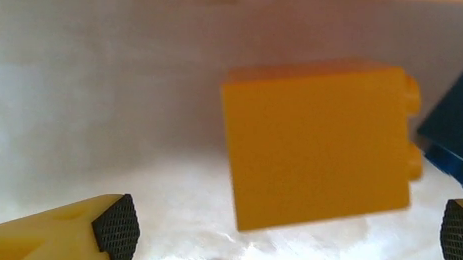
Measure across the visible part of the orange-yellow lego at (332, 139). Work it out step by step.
Physical size ~ 3.8 cm
Edge pixels: (228, 151), (408, 131)
Size in pixels = sqrt((408 - 228)**2 + (151 - 131)**2) = 181 px
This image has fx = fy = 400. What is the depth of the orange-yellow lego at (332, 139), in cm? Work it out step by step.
Distance from the camera = focal length * physical size / size in pixels = 400 * 3.8 / 181 = 8.4 cm
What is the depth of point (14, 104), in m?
0.105
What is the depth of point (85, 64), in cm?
10.6
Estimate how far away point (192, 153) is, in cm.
11.1
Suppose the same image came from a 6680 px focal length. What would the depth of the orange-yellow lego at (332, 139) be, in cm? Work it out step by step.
Distance from the camera = focal length * physical size / size in pixels = 6680 * 3.8 / 181 = 140.2 cm
